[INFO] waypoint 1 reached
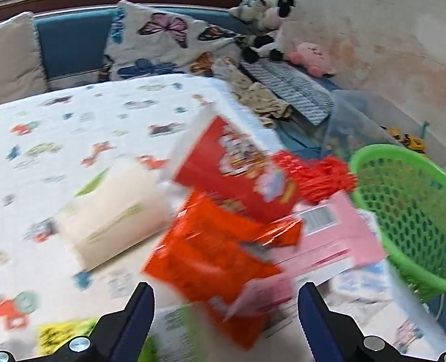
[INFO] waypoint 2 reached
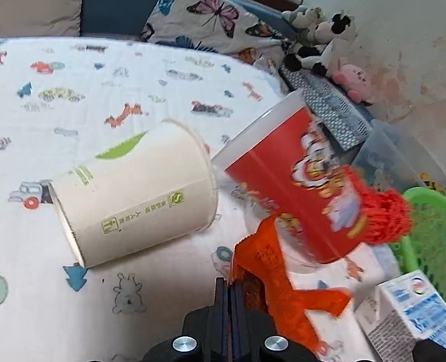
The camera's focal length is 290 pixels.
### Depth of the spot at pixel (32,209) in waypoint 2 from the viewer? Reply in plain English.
About 16.7 centimetres from the camera.

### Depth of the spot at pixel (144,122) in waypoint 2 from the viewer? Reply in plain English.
It's 27.8 centimetres away.

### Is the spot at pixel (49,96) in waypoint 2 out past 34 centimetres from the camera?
No.

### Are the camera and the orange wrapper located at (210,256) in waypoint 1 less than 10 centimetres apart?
No.

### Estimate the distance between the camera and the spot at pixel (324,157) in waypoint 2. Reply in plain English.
18.7 centimetres.

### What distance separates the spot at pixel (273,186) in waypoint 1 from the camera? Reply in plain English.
25.1 centimetres, roughly.

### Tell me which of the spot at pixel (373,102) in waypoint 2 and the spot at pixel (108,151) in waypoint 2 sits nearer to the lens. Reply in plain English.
The spot at pixel (108,151) in waypoint 2 is closest.

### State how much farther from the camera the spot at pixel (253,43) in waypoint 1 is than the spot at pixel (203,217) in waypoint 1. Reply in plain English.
by 106.1 centimetres

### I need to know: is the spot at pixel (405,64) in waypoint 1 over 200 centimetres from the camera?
No.

